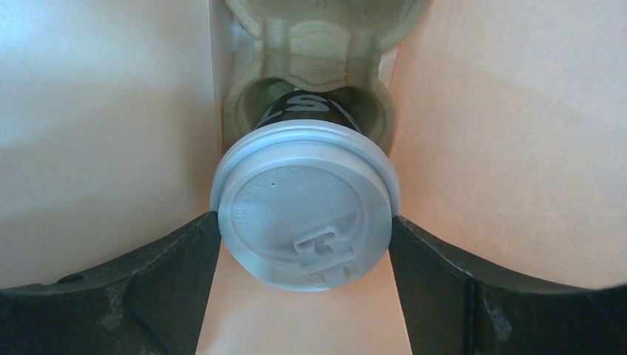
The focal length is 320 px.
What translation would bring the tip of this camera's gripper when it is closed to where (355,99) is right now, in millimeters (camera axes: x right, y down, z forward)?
(32, -70, 51)

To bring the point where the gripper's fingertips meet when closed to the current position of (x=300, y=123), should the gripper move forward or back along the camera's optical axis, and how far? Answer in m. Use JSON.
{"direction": "back", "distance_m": 0.022}

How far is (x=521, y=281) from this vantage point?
71 millimetres

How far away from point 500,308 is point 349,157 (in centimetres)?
7.6

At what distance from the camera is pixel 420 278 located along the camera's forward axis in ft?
0.349

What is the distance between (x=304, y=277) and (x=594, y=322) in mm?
111

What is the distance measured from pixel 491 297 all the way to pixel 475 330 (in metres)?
0.012

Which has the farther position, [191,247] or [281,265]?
[281,265]

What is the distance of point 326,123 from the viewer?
0.419 ft

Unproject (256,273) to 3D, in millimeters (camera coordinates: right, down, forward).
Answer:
(-24, 41, 144)

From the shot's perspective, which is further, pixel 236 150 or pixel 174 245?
pixel 236 150

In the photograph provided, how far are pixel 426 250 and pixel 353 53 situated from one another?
12.4 centimetres

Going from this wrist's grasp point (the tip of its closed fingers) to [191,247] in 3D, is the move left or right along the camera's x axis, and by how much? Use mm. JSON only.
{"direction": "left", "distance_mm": 39}

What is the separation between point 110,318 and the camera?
6.7 centimetres

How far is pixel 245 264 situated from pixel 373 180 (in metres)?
0.068

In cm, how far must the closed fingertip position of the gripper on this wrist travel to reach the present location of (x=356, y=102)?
9.1

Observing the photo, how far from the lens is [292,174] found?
0.126 m

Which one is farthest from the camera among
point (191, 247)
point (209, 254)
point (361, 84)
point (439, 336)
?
point (361, 84)

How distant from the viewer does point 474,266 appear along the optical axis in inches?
3.35

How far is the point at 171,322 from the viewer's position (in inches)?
3.82

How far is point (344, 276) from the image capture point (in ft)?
0.481

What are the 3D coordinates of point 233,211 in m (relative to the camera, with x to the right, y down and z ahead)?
(-0.032, 0.013, 0.134)

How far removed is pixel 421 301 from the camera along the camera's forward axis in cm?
10.7

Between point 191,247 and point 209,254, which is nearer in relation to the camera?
point 191,247

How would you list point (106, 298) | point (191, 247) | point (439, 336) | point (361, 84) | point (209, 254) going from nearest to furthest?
point (106, 298)
point (439, 336)
point (191, 247)
point (209, 254)
point (361, 84)

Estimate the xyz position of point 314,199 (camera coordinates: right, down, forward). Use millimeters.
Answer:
(2, 7, 131)

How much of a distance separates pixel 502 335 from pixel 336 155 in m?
0.079
